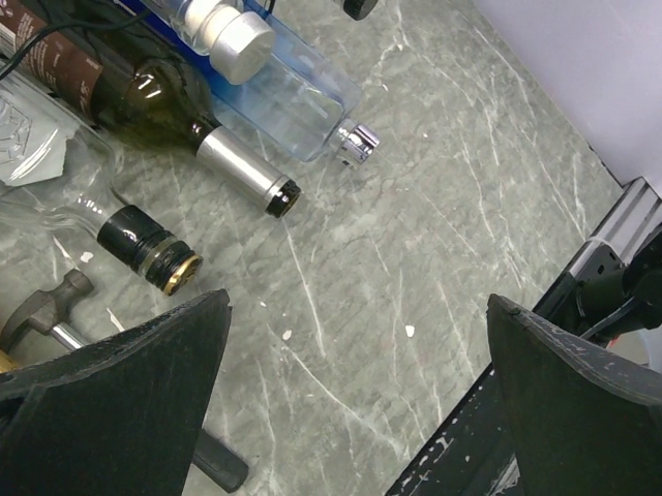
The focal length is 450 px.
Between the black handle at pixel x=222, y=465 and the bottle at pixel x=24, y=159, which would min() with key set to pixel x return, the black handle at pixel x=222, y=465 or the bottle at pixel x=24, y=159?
the bottle
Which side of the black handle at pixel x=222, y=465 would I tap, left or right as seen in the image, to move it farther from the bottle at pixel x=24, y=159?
left
